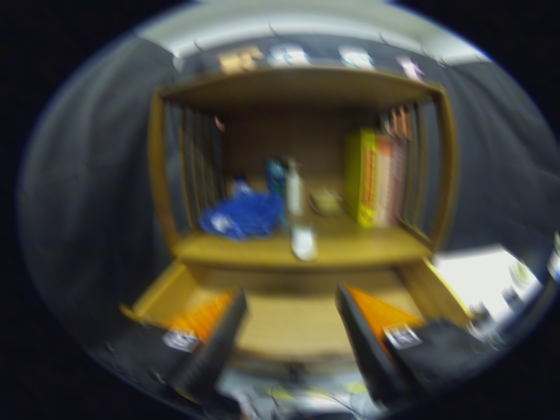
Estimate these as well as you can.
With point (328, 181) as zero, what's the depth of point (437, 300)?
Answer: About -42.5 centimetres.
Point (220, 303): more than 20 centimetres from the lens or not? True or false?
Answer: False.
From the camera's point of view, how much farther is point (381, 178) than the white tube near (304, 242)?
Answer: About 10.6 centimetres.
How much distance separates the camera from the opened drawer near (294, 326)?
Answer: About 30.0 centimetres.
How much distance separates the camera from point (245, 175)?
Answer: About 67.7 centimetres.
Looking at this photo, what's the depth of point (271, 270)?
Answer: About 50.0 centimetres.
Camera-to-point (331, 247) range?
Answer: About 38.0 centimetres.
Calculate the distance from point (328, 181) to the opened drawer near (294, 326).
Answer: About 53.3 centimetres.
